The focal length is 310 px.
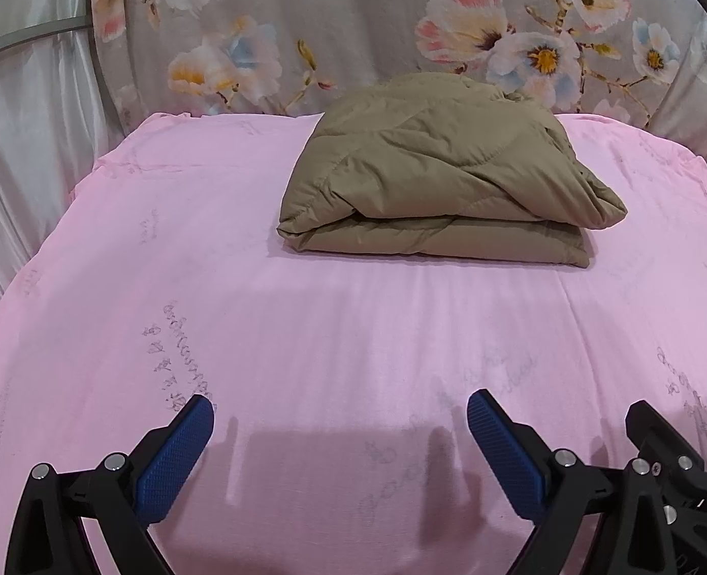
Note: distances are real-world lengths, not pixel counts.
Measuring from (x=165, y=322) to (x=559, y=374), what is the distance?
0.24 meters

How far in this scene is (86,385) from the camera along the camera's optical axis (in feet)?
0.43

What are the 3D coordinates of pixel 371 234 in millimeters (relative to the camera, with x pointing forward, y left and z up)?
(204, -12, 35)

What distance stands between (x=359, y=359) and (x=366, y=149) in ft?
0.46

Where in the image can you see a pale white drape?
(8, 149)

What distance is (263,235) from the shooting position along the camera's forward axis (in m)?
0.26

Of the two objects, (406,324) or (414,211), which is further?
(414,211)

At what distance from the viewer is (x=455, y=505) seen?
96 millimetres

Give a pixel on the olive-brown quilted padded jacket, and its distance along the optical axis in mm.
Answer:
[440,176], 181 mm

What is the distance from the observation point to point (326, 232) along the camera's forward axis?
0.21 m

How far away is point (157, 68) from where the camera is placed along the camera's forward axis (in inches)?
18.73

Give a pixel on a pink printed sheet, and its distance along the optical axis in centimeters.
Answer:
[339,338], 16.4 centimeters

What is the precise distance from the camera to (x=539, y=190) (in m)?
0.17

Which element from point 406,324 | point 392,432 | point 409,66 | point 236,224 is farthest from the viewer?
point 409,66

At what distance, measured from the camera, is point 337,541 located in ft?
0.29

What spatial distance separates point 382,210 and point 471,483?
0.16 metres

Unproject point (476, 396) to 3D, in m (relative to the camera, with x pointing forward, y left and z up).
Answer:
(0.104, -0.046, -0.039)

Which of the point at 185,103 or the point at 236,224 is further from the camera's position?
the point at 185,103

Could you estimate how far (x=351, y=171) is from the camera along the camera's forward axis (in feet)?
0.65

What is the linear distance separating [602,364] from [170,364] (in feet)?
0.81
